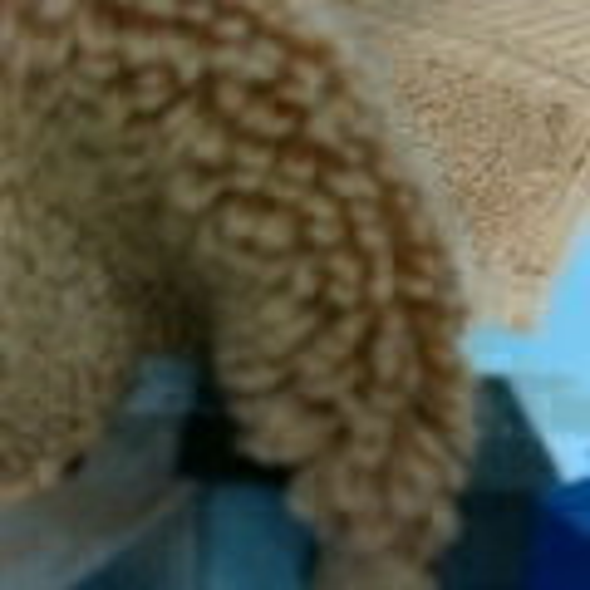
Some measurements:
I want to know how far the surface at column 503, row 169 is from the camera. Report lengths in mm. 136 mm
